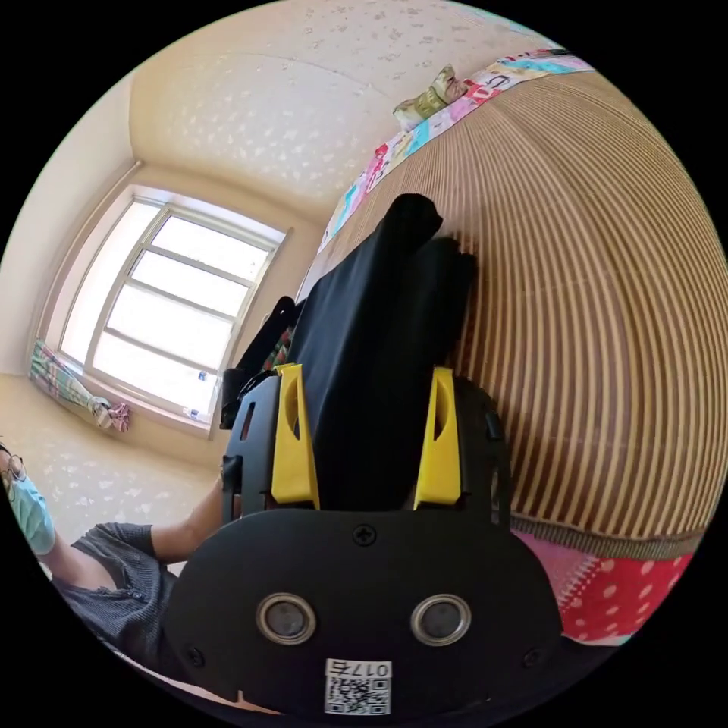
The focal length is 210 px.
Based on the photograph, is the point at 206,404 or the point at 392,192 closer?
the point at 392,192

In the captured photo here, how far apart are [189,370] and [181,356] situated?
14.4 centimetres

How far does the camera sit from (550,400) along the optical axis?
0.09 meters

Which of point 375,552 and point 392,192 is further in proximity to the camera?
point 392,192

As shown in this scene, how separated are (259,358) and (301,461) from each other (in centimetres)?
57.1

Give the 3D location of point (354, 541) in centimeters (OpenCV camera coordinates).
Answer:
(-0.3, 4.2, 4.3)

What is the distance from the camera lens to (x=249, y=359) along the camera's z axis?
1.790ft

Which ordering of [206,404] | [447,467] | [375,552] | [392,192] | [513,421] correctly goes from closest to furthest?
[375,552], [447,467], [513,421], [392,192], [206,404]

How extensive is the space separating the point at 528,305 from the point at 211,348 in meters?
2.00

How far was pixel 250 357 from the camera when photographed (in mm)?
547

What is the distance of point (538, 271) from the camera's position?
0.11 metres

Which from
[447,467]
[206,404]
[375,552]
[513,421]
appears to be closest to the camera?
[375,552]

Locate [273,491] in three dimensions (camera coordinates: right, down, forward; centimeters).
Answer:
(-3.0, 3.8, 6.0)

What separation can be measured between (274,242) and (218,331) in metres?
0.97

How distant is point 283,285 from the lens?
1611mm

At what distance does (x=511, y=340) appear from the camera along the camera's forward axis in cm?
12.1

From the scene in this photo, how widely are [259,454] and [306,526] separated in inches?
1.39

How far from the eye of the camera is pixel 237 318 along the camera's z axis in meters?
1.59

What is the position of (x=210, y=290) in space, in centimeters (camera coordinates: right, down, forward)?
(-136.4, -73.0, 151.0)

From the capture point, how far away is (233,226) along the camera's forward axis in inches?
60.30

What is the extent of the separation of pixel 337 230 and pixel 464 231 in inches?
37.04

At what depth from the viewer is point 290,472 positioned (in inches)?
2.57

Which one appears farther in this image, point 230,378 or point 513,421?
point 230,378
